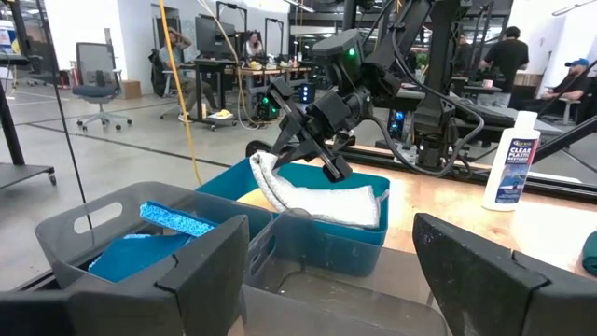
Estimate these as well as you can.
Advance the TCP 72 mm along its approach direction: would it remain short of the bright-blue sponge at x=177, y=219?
yes
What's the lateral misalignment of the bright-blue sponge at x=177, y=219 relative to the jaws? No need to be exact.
left 132 mm
